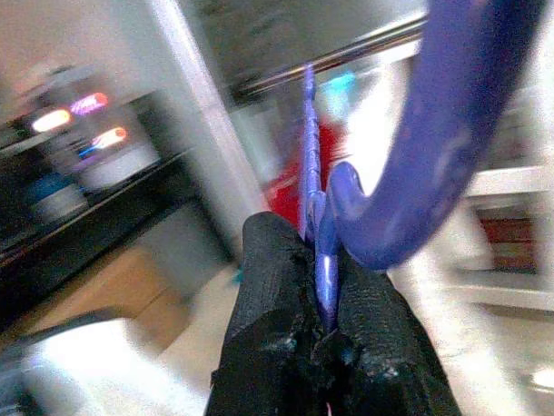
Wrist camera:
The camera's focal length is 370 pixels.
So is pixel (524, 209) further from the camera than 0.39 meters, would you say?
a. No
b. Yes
b
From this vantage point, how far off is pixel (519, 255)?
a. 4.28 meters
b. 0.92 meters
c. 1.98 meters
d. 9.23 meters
b
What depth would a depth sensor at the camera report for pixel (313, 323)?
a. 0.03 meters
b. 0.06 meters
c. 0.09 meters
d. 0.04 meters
b
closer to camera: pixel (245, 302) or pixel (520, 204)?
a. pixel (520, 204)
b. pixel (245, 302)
b
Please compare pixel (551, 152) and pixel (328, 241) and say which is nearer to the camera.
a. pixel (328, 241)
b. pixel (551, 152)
a
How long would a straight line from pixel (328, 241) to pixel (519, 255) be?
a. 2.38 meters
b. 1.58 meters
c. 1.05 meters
c
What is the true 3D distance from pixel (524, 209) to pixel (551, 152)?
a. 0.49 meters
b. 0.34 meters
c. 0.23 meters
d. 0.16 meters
d
